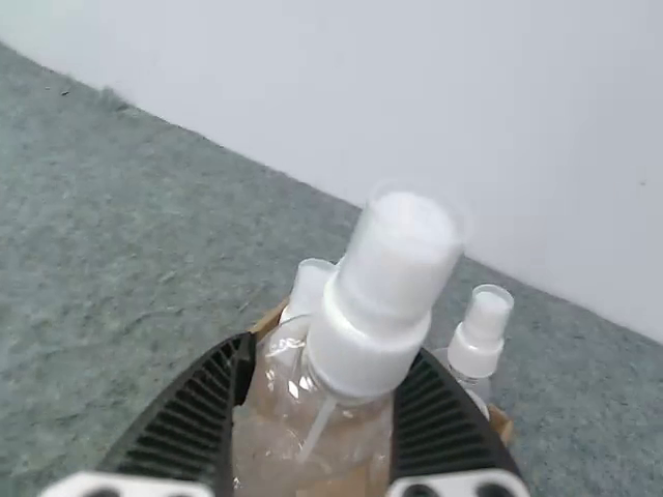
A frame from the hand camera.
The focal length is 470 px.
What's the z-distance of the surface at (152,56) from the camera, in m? 0.56 meters.
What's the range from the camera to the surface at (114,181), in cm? 47 centimeters.
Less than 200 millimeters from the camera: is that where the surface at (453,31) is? No.
